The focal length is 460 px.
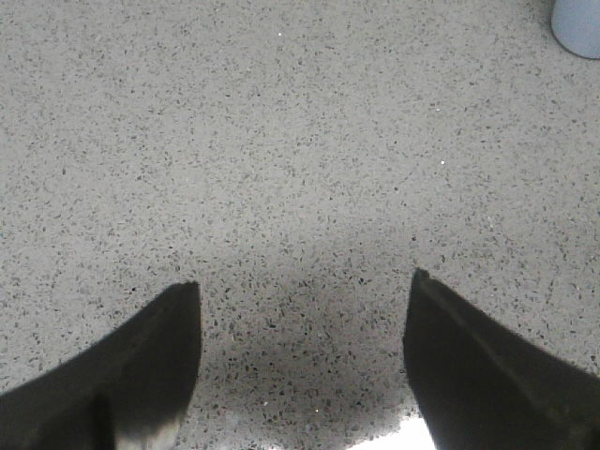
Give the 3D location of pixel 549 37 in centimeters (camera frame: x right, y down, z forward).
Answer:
(17.6, -11.7, 32.7)

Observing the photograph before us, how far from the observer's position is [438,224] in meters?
0.280

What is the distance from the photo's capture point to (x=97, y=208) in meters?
0.288

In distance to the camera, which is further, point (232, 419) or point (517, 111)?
point (517, 111)

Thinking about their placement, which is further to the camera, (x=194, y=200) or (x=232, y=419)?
(x=194, y=200)

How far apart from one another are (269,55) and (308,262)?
0.152 metres

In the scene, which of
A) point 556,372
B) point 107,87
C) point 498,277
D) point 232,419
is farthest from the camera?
point 107,87

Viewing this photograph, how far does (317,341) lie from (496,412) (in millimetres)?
188

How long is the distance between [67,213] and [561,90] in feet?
1.087

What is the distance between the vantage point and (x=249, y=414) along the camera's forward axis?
9.65 inches

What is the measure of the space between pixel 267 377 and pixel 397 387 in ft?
0.229

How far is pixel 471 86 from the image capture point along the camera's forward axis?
314 mm

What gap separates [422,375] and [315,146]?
0.694 ft

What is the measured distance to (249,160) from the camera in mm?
298

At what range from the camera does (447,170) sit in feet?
0.959

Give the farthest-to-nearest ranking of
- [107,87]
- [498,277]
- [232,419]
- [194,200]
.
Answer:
1. [107,87]
2. [194,200]
3. [498,277]
4. [232,419]

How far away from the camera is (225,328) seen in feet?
0.857

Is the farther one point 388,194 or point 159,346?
point 388,194

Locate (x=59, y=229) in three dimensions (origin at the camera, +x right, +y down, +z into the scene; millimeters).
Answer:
(-148, 15, 284)

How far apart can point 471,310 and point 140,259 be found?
0.224 m

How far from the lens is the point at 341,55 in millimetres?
326

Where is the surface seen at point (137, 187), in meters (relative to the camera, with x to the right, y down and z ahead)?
(-0.104, -0.011, 0.293)

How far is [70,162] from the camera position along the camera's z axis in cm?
30.0
